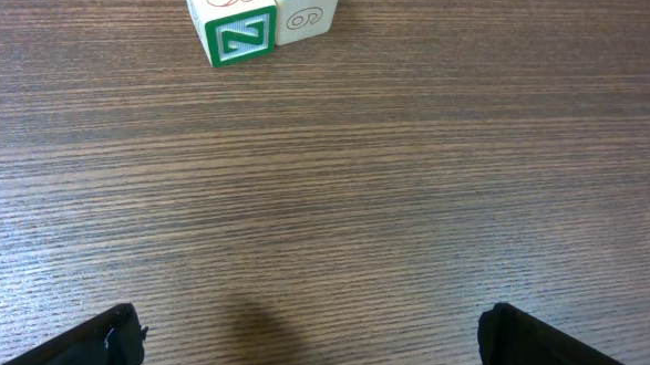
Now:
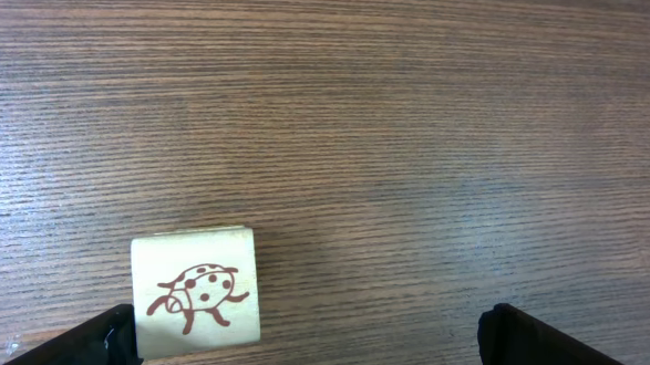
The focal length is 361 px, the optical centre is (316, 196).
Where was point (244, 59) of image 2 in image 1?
[249, 205]
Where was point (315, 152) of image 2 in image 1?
[329, 300]
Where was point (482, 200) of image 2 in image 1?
hidden
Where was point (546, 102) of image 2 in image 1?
[577, 217]
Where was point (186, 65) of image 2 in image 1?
[189, 218]
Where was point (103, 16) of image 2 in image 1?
[105, 175]
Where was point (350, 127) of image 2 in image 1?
[366, 269]
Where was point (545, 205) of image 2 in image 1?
[598, 336]
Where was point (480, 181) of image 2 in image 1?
hidden
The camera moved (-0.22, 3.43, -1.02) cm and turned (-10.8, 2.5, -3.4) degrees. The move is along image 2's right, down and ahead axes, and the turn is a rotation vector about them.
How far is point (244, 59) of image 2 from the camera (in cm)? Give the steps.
Same point in image 1: (249, 205)
Lens distortion: small
With the camera's turn undone = (249, 205) rotated by (10.8, -2.5, 3.4) degrees = (233, 132)
Shift in y = 132 - 59 = 73 px
Pixels from centre = 132 - 196 = -64 px
Depth = (focal length * move down - pixels from centre * move ahead) / shift = (361 * 3.43 - (-64) * (-1.02)) / 73 = (1238.23 - 65.28) / 73 = 1172.95 / 73 = 16.1 cm
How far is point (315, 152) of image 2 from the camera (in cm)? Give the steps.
Same point in image 1: (329, 300)
Lens distortion: small
With the camera's turn undone = (329, 300) rotated by (10.8, -2.5, 3.4) degrees = (309, 229)
Shift in y = 229 - 152 = 77 px
Pixels from centre = 229 - 196 = 33 px
Depth = (focal length * move down - pixels from centre * move ahead) / shift = (361 * 3.43 - 33 * (-1.02)) / 77 = (1238.23 - (-33.66)) / 77 = 1271.89 / 77 = 16.5 cm
